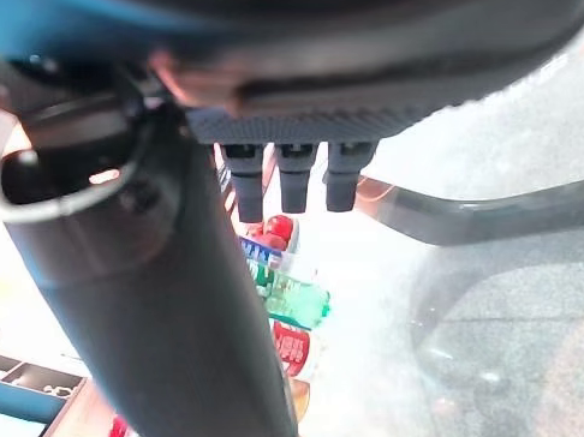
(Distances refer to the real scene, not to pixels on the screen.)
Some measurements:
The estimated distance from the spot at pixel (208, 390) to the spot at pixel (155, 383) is 1.4 cm.
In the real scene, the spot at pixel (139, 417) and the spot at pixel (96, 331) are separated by 3.5 cm, point to point.
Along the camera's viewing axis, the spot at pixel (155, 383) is 7.0 cm out.
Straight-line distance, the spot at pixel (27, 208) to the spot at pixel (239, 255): 3.8 cm.
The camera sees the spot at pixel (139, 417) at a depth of 7.7 cm.
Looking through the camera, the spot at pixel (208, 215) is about 6.5 cm away.
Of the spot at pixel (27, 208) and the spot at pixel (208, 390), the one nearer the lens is the spot at pixel (27, 208).
